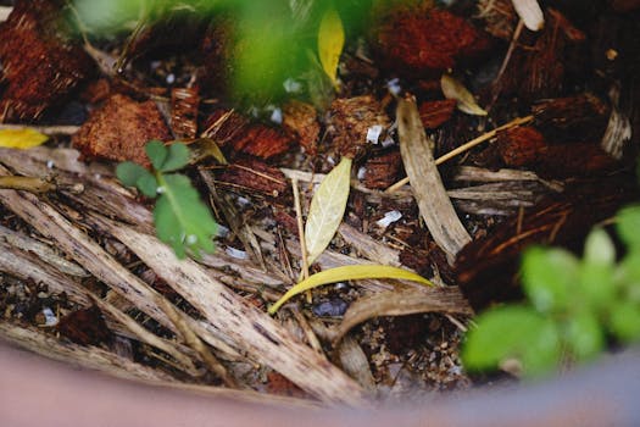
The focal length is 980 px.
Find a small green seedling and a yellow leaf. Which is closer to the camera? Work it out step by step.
Small green seedling: pixel (565, 305), depth ≈ 20.3 cm
Yellow leaf: pixel (348, 276), depth ≈ 26.7 cm
Compare the depths: 20.3 < 26.7
Answer: small green seedling
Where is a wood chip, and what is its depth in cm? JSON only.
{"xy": [243, 322], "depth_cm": 26.2}
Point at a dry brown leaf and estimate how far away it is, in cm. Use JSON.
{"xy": [428, 182], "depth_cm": 27.4}
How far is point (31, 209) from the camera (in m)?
0.276
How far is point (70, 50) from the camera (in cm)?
29.4
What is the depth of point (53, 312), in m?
0.270
